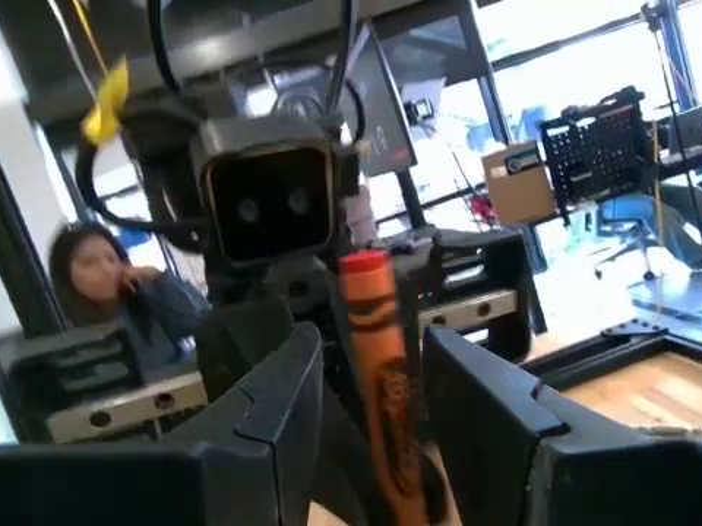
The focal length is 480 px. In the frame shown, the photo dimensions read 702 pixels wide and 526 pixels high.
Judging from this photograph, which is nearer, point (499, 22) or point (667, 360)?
point (667, 360)

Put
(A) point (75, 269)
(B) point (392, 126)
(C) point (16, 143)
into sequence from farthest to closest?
1. (C) point (16, 143)
2. (A) point (75, 269)
3. (B) point (392, 126)

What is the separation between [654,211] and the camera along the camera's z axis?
2614 mm

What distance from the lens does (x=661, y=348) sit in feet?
2.091

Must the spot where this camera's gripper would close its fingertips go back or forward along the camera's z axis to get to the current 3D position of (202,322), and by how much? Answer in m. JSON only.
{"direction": "forward", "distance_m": 0.037}

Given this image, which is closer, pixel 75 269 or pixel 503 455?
pixel 503 455

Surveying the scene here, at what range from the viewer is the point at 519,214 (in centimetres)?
236.7

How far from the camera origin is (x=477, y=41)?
141.02 inches

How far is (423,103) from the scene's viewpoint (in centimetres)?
132.1

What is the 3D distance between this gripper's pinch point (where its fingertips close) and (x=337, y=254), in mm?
83

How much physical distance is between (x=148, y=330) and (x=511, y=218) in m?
1.764

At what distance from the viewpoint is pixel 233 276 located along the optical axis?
0.591 feet

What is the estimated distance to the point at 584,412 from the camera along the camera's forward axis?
6.7cm

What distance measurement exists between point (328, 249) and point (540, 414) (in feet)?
0.421

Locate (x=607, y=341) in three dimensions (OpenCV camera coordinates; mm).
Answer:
(362, 111, 679)

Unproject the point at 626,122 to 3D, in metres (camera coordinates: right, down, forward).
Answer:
(1.264, -0.649, 2.209)

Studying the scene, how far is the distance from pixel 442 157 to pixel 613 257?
144.7 centimetres

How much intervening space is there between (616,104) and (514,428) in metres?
2.547

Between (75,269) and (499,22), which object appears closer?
(75,269)

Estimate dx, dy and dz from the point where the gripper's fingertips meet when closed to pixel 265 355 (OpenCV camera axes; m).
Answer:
(-0.032, 0.009, 0.029)

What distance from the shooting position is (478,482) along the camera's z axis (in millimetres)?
76

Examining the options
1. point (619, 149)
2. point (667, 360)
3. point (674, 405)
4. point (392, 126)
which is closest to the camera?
point (674, 405)

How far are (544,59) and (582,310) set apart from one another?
1.920 metres

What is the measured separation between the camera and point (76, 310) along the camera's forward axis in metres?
1.380

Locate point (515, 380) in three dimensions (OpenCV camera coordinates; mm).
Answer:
(26, 19, 77)

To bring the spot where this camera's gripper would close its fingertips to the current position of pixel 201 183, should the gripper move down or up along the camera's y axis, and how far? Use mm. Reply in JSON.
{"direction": "up", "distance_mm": 46}

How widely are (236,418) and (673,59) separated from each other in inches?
187.93
